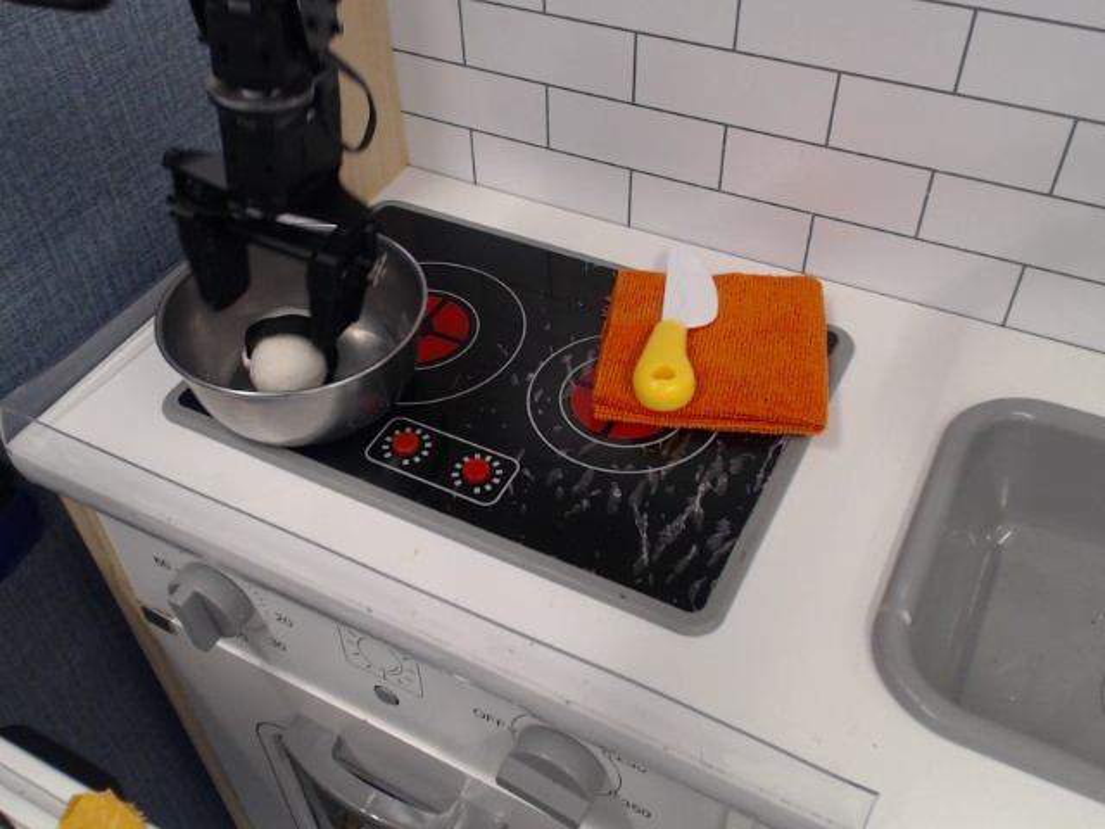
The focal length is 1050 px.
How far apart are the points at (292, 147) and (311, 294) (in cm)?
6.0
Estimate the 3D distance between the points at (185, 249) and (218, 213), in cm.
2.3
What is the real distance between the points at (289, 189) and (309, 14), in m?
0.069
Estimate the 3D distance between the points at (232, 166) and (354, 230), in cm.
5.3
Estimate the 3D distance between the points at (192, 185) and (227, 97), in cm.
6.9
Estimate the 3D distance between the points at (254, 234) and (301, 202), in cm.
3.3
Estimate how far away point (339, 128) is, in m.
0.439
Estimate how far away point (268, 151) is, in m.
0.405
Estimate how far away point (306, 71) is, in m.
0.409
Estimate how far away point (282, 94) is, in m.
0.392
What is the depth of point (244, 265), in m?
0.479
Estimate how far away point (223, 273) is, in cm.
46.6
